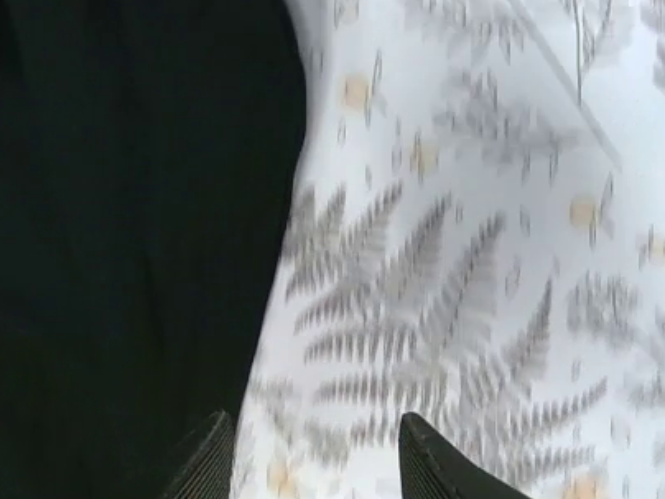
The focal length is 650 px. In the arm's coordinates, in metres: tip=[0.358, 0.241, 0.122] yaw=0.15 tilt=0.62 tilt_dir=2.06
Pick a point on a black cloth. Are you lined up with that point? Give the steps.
Black cloth: at (46, 130)
Spot straight below the gripper: (381, 315)
Offset right in the picture ~ -0.123 m
Offset up in the picture ~ 0.068 m
Picture right, in the arm's axes = (cos(yaw), sin(yaw)) = (cos(0.15), sin(0.15)) = (0.989, 0.149)
Picture up, in the arm's axes = (-sin(yaw), cos(yaw)) = (-0.149, 0.989)
Move = offset right * picture right + offset up * picture up = -0.123 * (0.989, 0.149) + 0.068 * (-0.149, 0.989) = (-0.132, 0.049) m
New position = tip + move = (0.358, 0.241) + (-0.132, 0.049) = (0.226, 0.290) m
Distance to move = sqrt((-0.132)**2 + 0.049**2) = 0.141 m
Lined up (within 0.02 m)? 0.141 >= 0.02, so no
